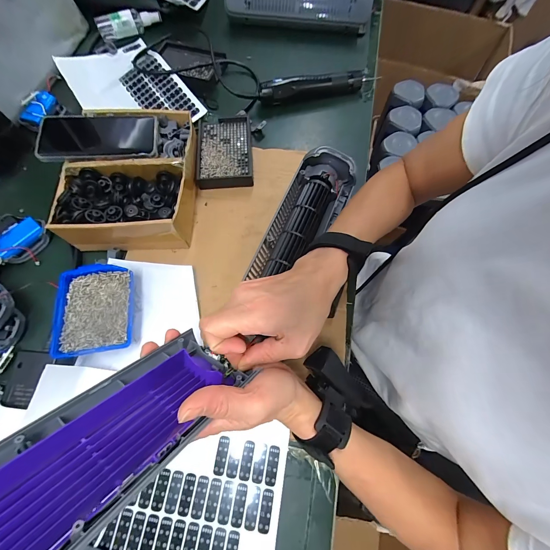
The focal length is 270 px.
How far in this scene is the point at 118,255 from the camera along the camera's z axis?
40.2cm

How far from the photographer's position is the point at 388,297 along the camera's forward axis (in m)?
0.32

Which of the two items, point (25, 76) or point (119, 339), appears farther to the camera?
point (25, 76)

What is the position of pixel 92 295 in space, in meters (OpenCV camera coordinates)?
(-0.233, 0.026, 0.347)

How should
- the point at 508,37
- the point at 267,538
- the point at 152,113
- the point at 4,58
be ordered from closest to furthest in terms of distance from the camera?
1. the point at 267,538
2. the point at 152,113
3. the point at 4,58
4. the point at 508,37

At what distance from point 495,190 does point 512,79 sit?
10.6cm

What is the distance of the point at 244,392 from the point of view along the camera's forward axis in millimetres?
196

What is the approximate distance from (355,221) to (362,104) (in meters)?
0.35

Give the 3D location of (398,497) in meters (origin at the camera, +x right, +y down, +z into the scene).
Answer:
(0.108, 0.194, 0.238)

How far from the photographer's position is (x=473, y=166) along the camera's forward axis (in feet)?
0.82

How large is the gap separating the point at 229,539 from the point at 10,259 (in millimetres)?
460

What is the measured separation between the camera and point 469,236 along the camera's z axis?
0.21m

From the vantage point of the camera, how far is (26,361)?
0.33m

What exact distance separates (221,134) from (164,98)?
0.15 meters

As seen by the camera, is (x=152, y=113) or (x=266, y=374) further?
(x=152, y=113)

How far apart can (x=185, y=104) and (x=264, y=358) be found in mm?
504

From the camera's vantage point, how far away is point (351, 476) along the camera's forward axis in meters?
0.24

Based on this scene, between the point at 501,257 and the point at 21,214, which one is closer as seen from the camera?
the point at 501,257

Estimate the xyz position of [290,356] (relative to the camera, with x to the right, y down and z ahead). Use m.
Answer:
(0.014, 0.071, 0.236)

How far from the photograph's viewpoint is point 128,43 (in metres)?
0.59

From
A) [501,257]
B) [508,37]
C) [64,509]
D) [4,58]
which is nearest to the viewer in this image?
[64,509]

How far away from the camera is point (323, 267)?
251mm

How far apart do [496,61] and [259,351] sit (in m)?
1.37
